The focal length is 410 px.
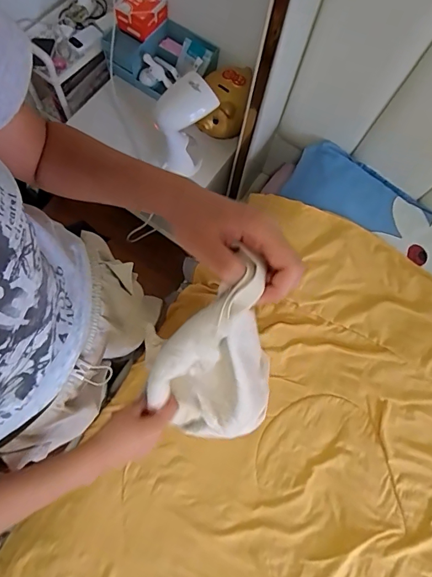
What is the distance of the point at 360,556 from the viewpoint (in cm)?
89.7

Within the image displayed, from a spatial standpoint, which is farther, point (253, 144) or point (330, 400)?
point (253, 144)

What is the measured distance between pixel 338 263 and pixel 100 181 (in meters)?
0.709

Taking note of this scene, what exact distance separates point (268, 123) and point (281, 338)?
0.564 metres

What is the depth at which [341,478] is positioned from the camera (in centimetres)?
93.9

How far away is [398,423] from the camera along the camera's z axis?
3.179 ft

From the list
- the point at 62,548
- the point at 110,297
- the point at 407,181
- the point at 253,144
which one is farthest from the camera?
the point at 253,144

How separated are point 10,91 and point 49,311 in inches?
7.16

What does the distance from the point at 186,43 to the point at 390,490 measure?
1212 millimetres

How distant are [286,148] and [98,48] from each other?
61.7 centimetres

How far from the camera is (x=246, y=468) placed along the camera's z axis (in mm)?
947

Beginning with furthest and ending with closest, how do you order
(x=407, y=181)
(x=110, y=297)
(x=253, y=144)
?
(x=253, y=144) > (x=407, y=181) > (x=110, y=297)

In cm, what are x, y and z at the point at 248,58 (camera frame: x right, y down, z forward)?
(8.9, -62.9, 106.5)

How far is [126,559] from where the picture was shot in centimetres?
86.8

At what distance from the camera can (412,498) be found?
3.080 ft

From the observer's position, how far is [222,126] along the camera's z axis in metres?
1.077

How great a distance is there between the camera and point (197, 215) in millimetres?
289

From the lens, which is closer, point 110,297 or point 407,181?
point 110,297

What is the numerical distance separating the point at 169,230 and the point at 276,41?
726 millimetres

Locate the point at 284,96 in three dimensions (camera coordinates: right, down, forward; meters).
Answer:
(0.173, -0.487, 1.003)

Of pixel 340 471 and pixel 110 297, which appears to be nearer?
pixel 110 297

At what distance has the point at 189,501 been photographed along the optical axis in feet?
3.025

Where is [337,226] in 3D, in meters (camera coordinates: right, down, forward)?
(0.276, -0.146, 0.953)
